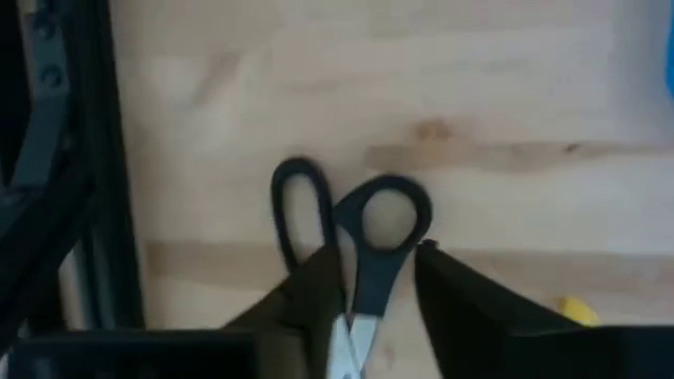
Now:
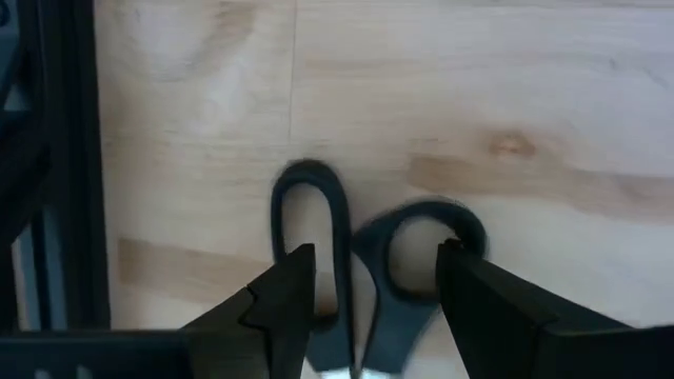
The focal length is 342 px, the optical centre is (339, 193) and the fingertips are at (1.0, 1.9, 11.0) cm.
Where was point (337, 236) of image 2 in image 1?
[323, 213]
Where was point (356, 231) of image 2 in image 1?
[335, 205]
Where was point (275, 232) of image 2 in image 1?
[277, 217]
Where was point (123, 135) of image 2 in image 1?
[145, 156]
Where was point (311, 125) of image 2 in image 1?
[291, 130]
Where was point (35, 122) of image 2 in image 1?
[82, 154]
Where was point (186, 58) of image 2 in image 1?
[190, 93]
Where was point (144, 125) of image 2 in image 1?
[161, 147]
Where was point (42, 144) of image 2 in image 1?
[89, 171]
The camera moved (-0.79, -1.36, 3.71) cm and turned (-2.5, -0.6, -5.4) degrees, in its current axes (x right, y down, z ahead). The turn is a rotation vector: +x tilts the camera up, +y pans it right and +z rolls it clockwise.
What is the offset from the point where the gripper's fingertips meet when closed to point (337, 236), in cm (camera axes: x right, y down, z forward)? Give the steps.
In image 1: (323, 213)
Lens distortion: small
Without the rotation = (323, 213) rotated by (2.5, 0.6, 5.4) degrees = (325, 197)
Parallax in y = 197 - 236 = -39 px
Pixels from centre = 197 - 193 = 4 px
Depth = (focal length * move down - pixels from centre * move ahead) / parallax = (342 * (-1.36) - 4 * 3.71) / (-39) = (-465.12 - 14.84) / (-39) = -479.96 / (-39) = 12.3 cm
Right of the camera = (x - centre x) * depth / focal length = (337 - 339) * 12.3 / 342 = -0.1 cm
Down from the camera = (y - centre y) * depth / focal length = (236 - 193) * 12.3 / 342 = 1.5 cm
Offset = (right, down, depth) - fingertips = (-0.1, 1.5, 12.3) - (1.0, 1.9, 11.0) = (-1.1, -0.4, 1.3) cm
If I closed now, would that point be between the fingertips? maybe
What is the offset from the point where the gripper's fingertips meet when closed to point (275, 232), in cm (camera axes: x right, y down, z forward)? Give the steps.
In image 1: (277, 217)
Lens distortion: small
Without the rotation = (277, 217) rotated by (2.5, 0.6, 5.4) degrees = (280, 196)
Parallax in y = 196 - 232 = -36 px
Pixels from centre = 196 - 193 = 3 px
Depth = (focal length * move down - pixels from centre * move ahead) / parallax = (342 * (-1.36) - 3 * 3.71) / (-36) = (-465.12 - 11.13) / (-36) = -476.25 / (-36) = 13.2 cm
Right of the camera = (x - centre x) * depth / focal length = (275 - 339) * 13.2 / 342 = -2.5 cm
Down from the camera = (y - centre y) * depth / focal length = (232 - 193) * 13.2 / 342 = 1.5 cm
Offset = (right, down, depth) - fingertips = (-2.5, 1.5, 13.2) - (1.0, 1.9, 11.0) = (-3.5, -0.4, 2.2) cm
If I closed now, would that point be between the fingertips? no
